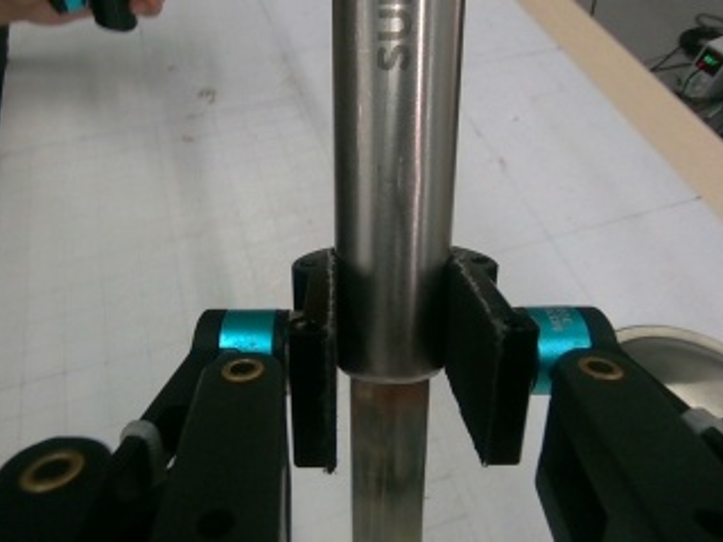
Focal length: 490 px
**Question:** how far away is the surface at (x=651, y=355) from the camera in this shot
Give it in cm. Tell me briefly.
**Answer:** Maybe 29.8 centimetres.

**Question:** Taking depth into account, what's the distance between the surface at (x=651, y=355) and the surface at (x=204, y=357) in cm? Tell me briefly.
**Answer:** Approximately 30.1 centimetres.

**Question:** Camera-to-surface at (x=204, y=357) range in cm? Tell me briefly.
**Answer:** Roughly 7.2 centimetres.

